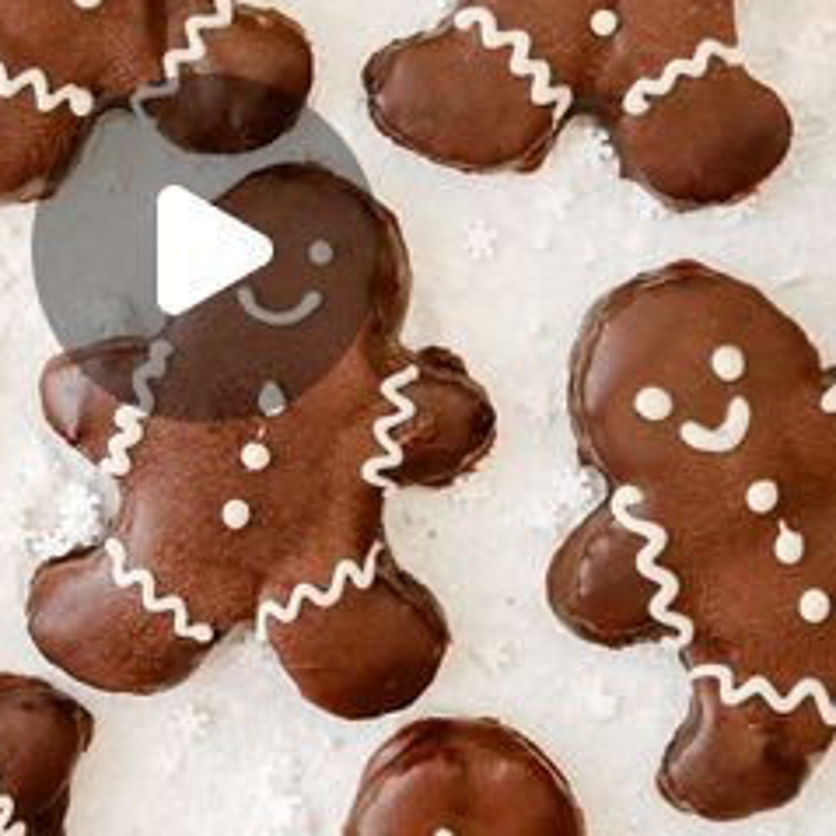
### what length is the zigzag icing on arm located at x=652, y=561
27 mm

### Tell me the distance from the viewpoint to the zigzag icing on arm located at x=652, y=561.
557 mm

